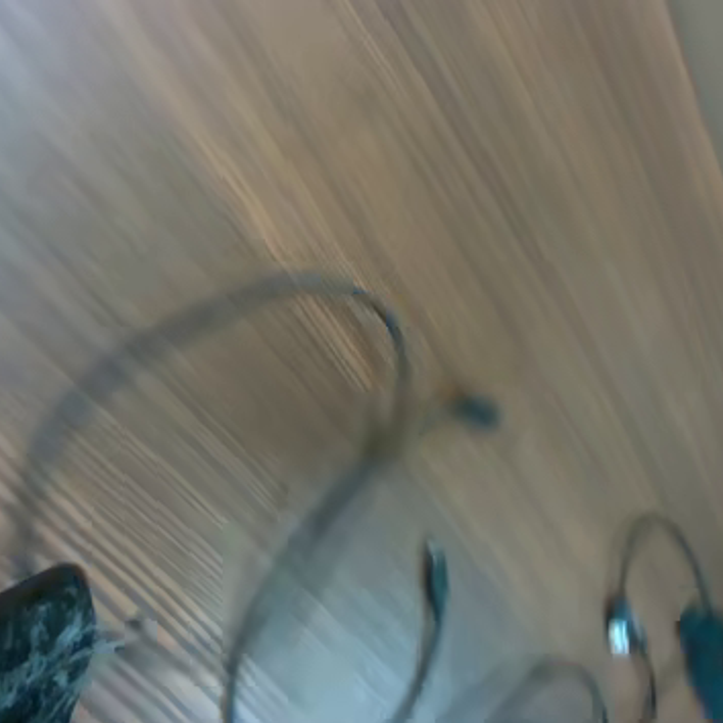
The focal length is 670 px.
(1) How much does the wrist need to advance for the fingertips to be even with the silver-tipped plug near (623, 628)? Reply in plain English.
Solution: 27.7cm in the pointing direction.
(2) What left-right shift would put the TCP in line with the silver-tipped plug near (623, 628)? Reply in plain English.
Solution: 14.8cm to the right, more or less.
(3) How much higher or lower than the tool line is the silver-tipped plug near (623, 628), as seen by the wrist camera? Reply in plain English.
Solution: Nudge it 30.7cm down.
